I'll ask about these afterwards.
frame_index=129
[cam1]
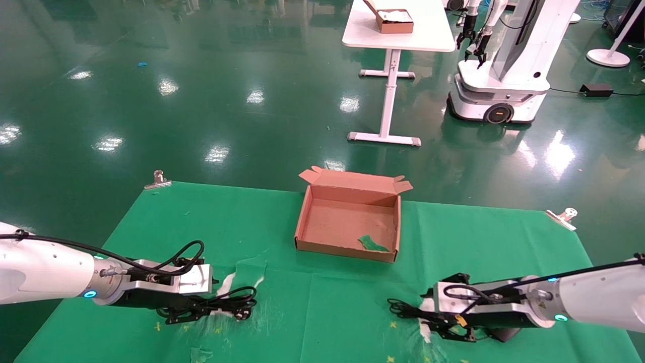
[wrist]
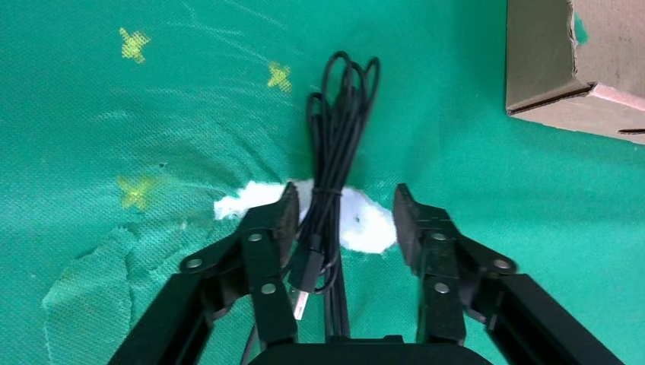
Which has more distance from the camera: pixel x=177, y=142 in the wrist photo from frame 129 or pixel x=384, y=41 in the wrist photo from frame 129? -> pixel x=384, y=41 in the wrist photo from frame 129
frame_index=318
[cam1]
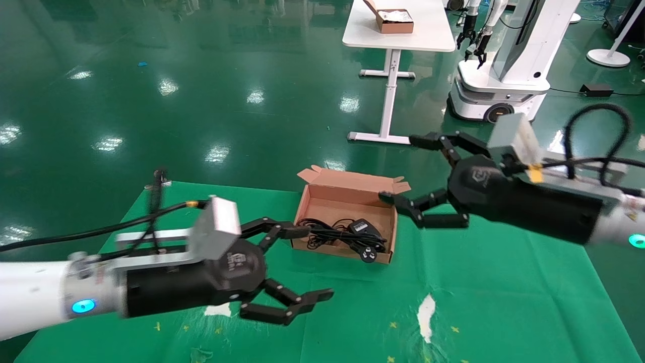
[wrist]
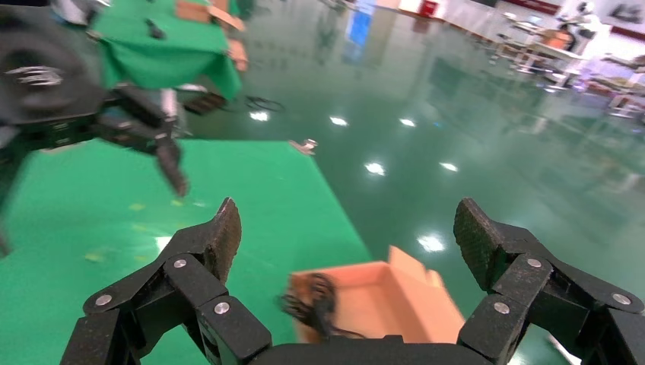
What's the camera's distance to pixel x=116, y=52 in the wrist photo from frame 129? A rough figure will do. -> about 0.17 m
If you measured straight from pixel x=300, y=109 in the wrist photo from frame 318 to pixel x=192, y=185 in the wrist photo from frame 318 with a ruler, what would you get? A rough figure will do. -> about 2.63 m
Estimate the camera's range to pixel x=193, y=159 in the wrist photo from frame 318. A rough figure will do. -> about 0.80 m
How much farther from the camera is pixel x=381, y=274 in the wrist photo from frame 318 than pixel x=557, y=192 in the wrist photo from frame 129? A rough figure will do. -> 0.38 m
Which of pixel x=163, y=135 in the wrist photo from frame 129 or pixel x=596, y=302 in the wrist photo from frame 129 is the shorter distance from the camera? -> pixel x=163, y=135 in the wrist photo from frame 129
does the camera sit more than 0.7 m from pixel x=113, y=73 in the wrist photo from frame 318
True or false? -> true
